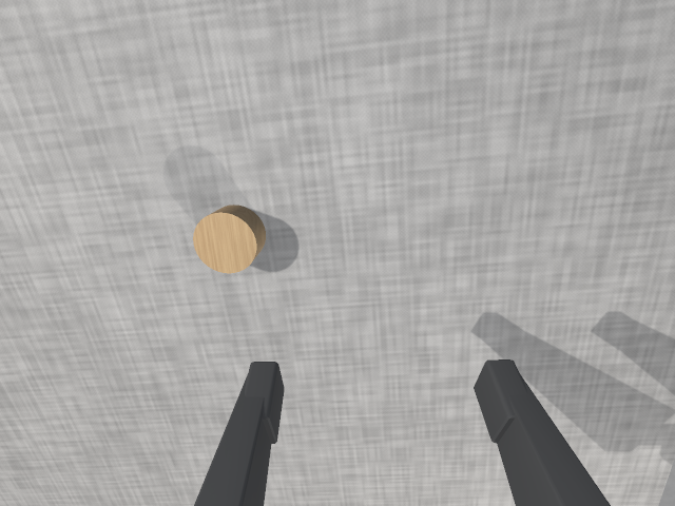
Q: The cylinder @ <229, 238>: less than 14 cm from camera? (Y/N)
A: N.
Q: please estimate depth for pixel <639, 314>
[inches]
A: 9 in.
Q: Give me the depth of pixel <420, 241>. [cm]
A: 22 cm.
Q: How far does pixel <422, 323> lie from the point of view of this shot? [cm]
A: 24 cm.
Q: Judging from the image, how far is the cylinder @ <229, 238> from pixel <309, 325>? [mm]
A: 90 mm.
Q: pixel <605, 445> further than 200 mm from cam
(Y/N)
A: Y.
